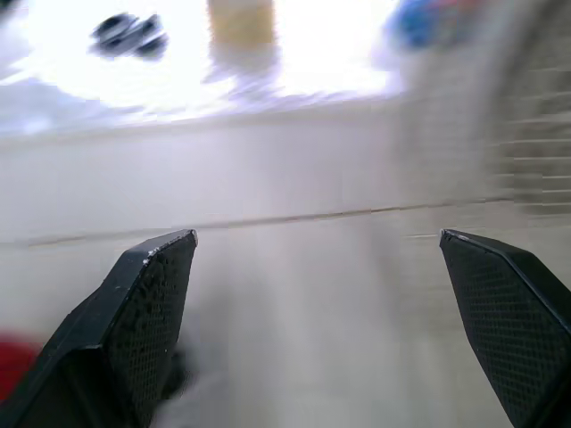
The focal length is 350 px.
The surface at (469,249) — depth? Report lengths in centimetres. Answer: roughly 8.5 cm
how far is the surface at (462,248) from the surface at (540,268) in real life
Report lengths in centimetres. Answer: roughly 2.2 cm
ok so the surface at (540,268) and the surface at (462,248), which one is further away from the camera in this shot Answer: the surface at (462,248)
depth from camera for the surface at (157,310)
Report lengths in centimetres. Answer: roughly 7.1 cm
